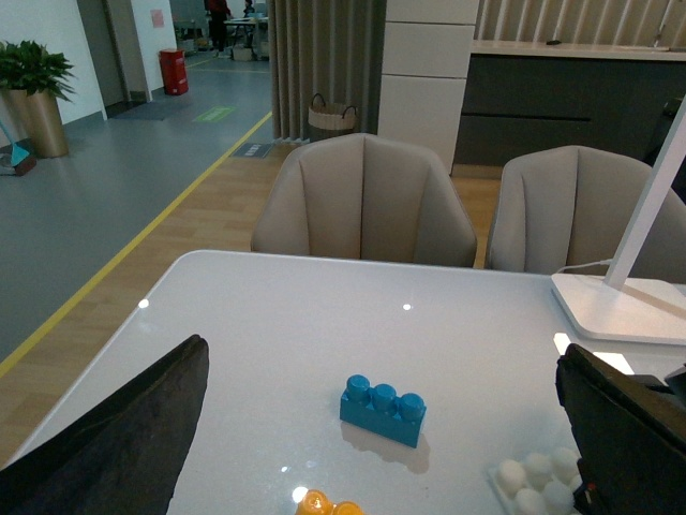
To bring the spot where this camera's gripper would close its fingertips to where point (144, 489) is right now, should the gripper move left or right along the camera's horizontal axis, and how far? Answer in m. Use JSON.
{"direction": "left", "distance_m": 0.044}

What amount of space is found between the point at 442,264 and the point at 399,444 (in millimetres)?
511

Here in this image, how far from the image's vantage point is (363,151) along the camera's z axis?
90.2cm

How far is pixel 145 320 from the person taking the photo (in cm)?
67.6

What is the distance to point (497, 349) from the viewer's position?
0.63 m

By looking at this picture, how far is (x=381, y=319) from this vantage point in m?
0.69

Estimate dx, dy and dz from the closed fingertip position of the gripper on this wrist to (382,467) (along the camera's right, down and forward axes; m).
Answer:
(0.034, 0.197, 0.356)

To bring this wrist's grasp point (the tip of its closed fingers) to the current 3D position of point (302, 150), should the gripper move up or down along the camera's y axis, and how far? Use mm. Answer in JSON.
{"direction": "up", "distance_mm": 261}

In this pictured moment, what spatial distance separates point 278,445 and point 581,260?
0.78 meters

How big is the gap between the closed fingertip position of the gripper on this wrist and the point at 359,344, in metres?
0.54

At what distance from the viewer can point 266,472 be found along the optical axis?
0.45m

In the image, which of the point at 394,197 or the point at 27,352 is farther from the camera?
the point at 27,352

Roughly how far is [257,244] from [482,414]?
0.56 metres

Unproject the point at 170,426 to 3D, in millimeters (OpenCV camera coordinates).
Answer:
(-33, 32, 83)

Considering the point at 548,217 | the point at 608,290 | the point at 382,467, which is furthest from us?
the point at 548,217

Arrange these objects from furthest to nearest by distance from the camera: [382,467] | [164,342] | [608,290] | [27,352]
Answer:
[27,352] → [608,290] → [164,342] → [382,467]

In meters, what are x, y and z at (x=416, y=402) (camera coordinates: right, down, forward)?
(0.080, 0.149, 0.458)

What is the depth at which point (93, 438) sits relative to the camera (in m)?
0.07

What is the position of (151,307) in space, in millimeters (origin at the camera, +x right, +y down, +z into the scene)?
(-314, 72, 704)

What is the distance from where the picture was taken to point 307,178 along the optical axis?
2.978 ft

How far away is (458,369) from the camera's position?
23.32 inches

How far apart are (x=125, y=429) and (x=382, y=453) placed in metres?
0.45

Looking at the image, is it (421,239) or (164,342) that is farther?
(421,239)

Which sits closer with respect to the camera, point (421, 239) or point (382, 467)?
point (382, 467)

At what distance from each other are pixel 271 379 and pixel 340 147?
0.52 metres

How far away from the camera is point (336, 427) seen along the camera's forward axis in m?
0.50
